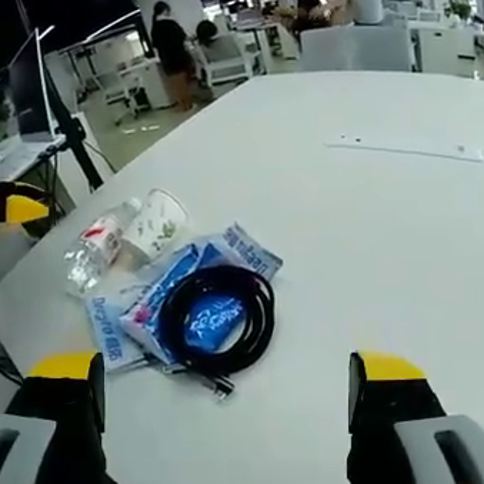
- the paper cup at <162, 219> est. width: 0.052 metres
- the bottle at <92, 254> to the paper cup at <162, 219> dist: 0.111 metres
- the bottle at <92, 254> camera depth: 0.381 metres
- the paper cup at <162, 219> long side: 0.087 metres
